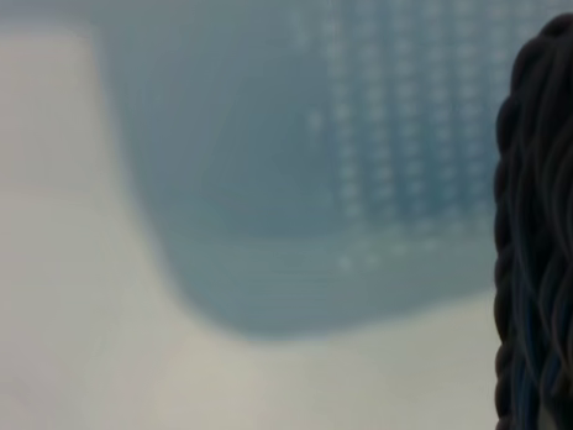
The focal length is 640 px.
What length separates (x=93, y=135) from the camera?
187mm

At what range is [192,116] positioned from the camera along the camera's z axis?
188 millimetres

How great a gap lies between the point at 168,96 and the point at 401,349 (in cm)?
11.7

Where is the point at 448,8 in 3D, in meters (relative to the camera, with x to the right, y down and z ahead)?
(0.048, -0.061, 0.185)

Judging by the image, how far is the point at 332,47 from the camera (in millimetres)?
184

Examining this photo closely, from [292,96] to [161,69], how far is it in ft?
0.122

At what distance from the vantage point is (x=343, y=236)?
0.206 m

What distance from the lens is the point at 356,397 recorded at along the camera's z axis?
229 millimetres

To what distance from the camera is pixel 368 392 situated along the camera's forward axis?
22.9 cm

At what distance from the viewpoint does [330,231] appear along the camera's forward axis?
205 millimetres

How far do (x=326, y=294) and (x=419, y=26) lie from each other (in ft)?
0.295

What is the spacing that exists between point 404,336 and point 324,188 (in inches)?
2.53

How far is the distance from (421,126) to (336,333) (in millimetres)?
76

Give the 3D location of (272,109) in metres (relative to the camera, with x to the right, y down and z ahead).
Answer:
(-0.004, -0.031, 0.189)

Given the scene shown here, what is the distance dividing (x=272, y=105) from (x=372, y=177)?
39 mm

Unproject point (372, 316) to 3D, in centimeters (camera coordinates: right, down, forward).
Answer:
(3.0, 3.5, 21.8)

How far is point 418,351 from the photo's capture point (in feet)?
0.742

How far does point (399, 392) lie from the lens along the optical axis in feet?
0.758
